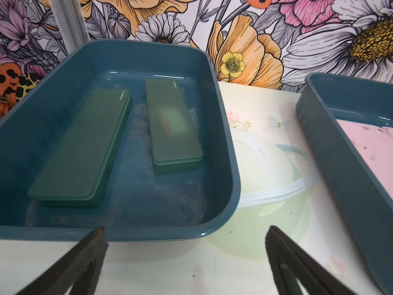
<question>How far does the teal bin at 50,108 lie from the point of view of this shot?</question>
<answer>230 mm</answer>
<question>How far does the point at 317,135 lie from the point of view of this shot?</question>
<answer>263 mm</answer>
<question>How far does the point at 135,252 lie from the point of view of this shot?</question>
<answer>166 mm</answer>
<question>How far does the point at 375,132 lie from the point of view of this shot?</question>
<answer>295 mm</answer>
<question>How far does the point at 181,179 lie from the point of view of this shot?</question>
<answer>220 mm</answer>
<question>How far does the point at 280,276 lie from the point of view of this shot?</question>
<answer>90 mm</answer>
